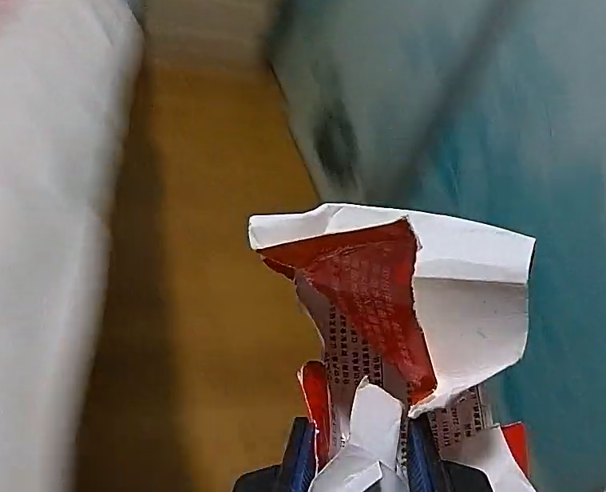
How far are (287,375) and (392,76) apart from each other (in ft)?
2.357

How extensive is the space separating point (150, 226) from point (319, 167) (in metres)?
0.539

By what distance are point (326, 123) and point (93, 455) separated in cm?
107.6

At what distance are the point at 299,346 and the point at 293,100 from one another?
995 millimetres

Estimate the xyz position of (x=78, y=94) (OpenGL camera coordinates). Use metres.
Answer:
(-0.266, 0.186, -0.524)

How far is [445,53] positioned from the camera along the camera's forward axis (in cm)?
93.9

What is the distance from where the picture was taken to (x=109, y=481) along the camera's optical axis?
25.91 inches

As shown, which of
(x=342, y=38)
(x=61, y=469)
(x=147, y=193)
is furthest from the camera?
(x=342, y=38)

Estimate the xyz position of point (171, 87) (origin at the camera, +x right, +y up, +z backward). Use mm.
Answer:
(-462, 560, -1620)

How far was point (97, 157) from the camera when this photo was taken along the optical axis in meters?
0.469

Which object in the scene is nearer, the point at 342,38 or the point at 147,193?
the point at 147,193

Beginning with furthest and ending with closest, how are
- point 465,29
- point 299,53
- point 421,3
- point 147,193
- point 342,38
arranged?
point 299,53 → point 342,38 → point 147,193 → point 421,3 → point 465,29

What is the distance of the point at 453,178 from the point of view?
91.1cm

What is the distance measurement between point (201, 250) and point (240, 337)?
244 mm

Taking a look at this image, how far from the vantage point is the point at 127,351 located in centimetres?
84.1

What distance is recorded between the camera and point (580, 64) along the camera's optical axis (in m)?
0.637

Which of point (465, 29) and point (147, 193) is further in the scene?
point (147, 193)

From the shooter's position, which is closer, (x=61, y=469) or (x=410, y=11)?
(x=61, y=469)

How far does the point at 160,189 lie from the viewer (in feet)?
3.946

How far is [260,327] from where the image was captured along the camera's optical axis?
0.980 m

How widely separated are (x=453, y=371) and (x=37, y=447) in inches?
9.16

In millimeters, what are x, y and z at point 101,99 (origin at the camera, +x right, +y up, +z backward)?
(-248, 185, -553)

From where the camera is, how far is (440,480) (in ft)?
0.282
